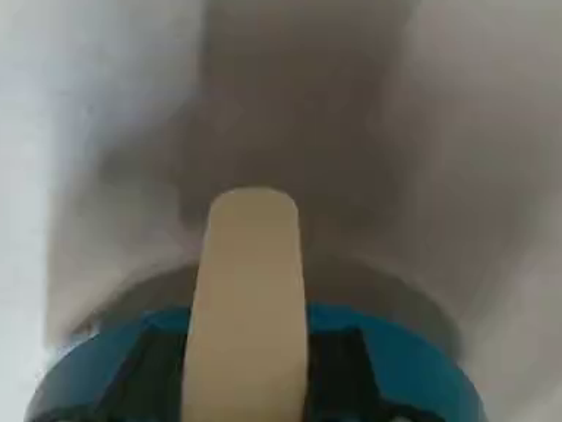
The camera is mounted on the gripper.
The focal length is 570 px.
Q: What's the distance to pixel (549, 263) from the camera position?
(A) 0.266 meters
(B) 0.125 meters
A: (A)
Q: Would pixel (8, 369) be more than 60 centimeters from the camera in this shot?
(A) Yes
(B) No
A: (B)
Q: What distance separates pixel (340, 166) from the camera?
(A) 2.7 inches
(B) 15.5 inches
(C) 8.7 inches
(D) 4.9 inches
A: (C)
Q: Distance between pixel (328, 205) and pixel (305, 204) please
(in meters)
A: 0.010 meters
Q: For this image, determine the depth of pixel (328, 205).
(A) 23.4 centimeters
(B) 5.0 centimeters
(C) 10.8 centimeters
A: (A)
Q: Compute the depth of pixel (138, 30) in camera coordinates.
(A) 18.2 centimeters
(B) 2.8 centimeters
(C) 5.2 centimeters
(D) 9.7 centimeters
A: (A)
